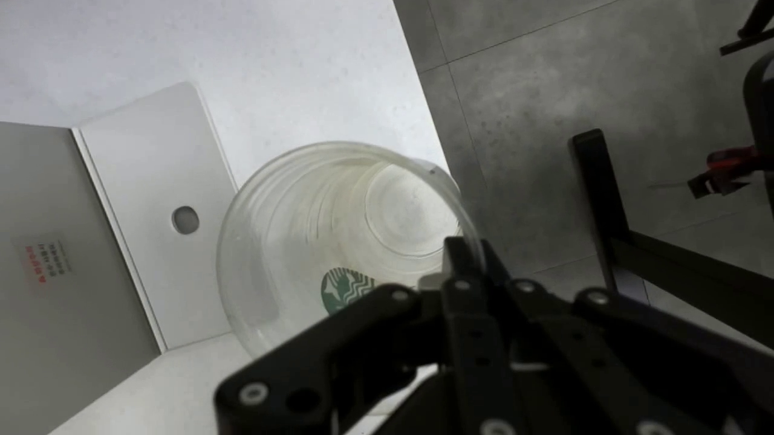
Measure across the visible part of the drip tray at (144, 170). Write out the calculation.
True span: about 17.5 cm
Edge pixels: (132, 102), (226, 333)
Span in pixels = sqrt((226 - 132)^2 + (333 - 102)^2) = 249 px
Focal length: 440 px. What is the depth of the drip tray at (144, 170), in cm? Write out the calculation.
Depth = focal length * true span / span in pixels = 440 * 17.5 / 249 = 30.9 cm
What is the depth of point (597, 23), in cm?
110.3
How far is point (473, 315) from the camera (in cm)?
10.5
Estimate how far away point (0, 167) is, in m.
0.25
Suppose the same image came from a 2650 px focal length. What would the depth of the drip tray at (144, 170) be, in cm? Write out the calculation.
Depth = focal length * true span / span in pixels = 2650 * 17.5 / 249 = 186.2 cm
